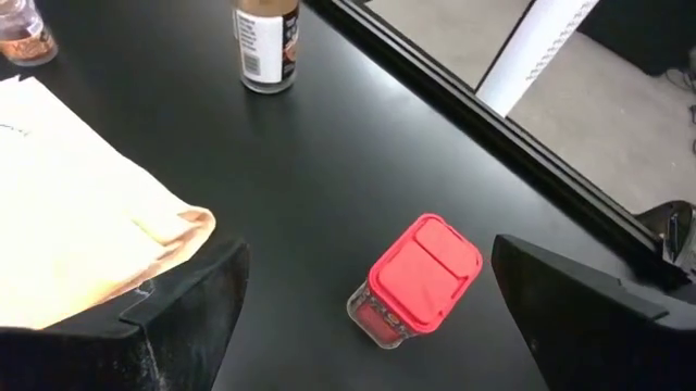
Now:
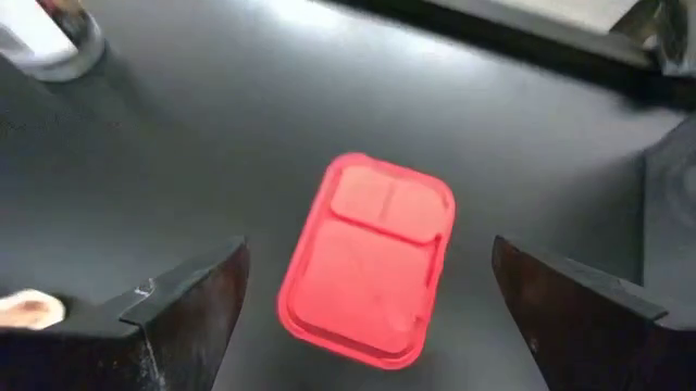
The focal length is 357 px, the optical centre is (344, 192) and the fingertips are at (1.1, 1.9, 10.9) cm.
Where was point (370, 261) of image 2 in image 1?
[427, 271]
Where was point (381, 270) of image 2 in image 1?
[430, 278]
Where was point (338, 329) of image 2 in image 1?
[397, 296]
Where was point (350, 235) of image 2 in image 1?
[421, 253]
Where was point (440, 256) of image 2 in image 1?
[464, 287]
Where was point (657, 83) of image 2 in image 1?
[656, 267]
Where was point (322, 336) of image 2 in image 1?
[387, 295]
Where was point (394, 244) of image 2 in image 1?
[442, 269]
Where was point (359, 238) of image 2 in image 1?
[425, 257]
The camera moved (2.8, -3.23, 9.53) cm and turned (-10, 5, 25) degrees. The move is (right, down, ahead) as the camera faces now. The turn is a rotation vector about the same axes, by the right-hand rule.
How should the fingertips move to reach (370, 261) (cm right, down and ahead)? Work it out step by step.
Match in image 1: (427, 271)
Lens distortion: small
Corrected for the turn = (427, 271) rotated by (10, -5, -25) degrees = (406, 174)
Parallax in y = 174 - 261 = -87 px
Pixels from centre = 174 - 192 = -18 px
Depth = (focal length * move down - pixels from centre * move ahead) / parallax = (357 * (-3.23) - (-18) * 9.53) / (-87) = (-1153.11 - (-171.54)) / (-87) = -981.57 / (-87) = 11.3 cm
Right of the camera = (x - centre x) * depth / focal length = (370 - 344) * 11.3 / 357 = 0.8 cm
Down from the camera = (y - centre y) * depth / focal length = (261 - 192) * 11.3 / 357 = 2.2 cm
From the fingertips = (right, down, depth) - fingertips = (0.8, 2.2, 11.3) - (1.1, 1.9, 10.9) = (-0.3, 0.3, 0.4) cm
Would the fingertips close on that exact spot? yes
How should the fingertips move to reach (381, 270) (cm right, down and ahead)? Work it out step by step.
Match in image 1: (430, 278)
Lens distortion: small
Corrected for the turn = (430, 278) rotated by (10, -5, -25) degrees = (411, 179)
Parallax in y = 179 - 270 = -91 px
Pixels from centre = 179 - 192 = -13 px
Depth = (focal length * move down - pixels from centre * move ahead) / parallax = (357 * (-3.23) - (-13) * 9.53) / (-91) = (-1153.11 - (-123.89)) / (-91) = -1029.22 / (-91) = 11.3 cm
Right of the camera = (x - centre x) * depth / focal length = (381 - 344) * 11.3 / 357 = 1.2 cm
Down from the camera = (y - centre y) * depth / focal length = (270 - 192) * 11.3 / 357 = 2.5 cm
From the fingertips = (right, down, depth) - fingertips = (1.2, 2.5, 11.3) - (1.1, 1.9, 10.9) = (0.1, 0.6, 0.4) cm
Would the fingertips close on that exact spot? yes
